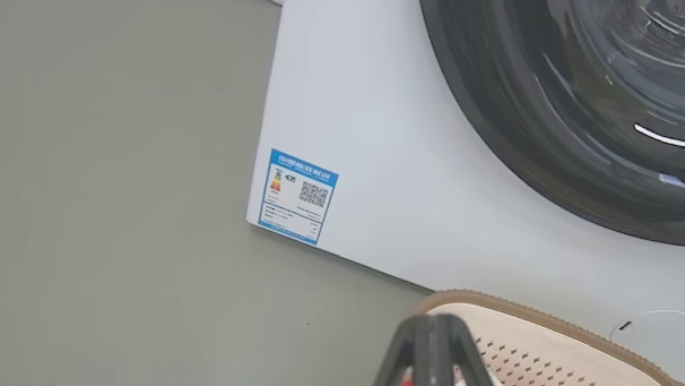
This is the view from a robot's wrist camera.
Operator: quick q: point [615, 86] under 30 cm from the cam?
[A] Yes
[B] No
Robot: [B] No
